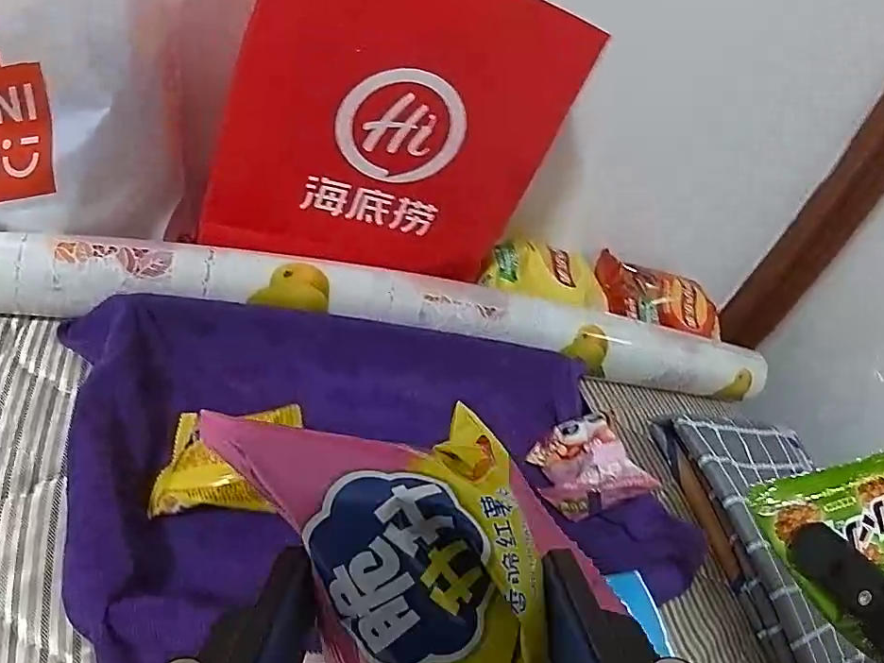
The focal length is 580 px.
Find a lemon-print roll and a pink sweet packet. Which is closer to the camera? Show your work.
Lemon-print roll: pixel (134, 273), depth ≈ 31.2 cm
Pink sweet packet: pixel (581, 467), depth ≈ 36.1 cm
Depths: 31.2 < 36.1
Closer to the camera: lemon-print roll
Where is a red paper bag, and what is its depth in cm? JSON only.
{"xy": [387, 107], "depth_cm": 33.3}
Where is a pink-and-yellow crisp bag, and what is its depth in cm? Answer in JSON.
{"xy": [407, 607], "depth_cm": 9.9}
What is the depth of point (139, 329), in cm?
30.6
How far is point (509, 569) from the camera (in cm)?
10.2
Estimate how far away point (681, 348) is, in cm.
53.1
